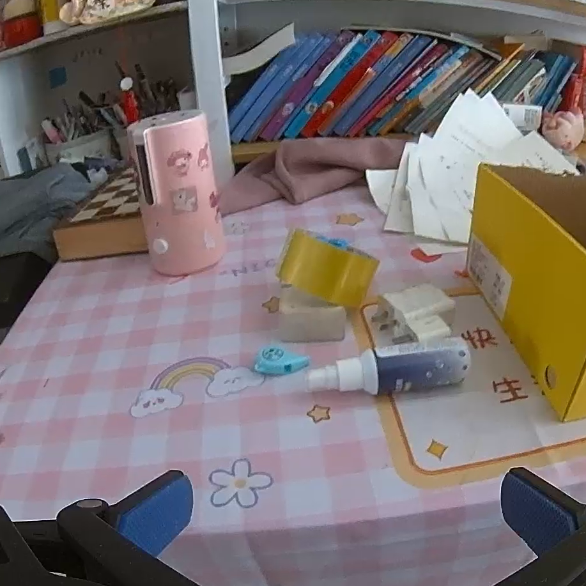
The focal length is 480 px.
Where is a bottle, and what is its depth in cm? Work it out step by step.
Position in the image: (397, 369)
Opposite edges: (307, 381), (470, 359)
Apparent size = √((470 − 307)² + (381 − 359)²) = 164 px
True size ≈ 11.7 cm
Depth = focal length × true size / apparent size = 480 × 11.7 / 164 = 34.2 cm
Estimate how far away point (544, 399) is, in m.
0.338
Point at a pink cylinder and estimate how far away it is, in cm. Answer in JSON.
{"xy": [170, 149], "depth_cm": 39.8}
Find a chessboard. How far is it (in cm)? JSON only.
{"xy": [107, 224], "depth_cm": 50.3}
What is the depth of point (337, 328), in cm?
38.9
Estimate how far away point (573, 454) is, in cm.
29.8
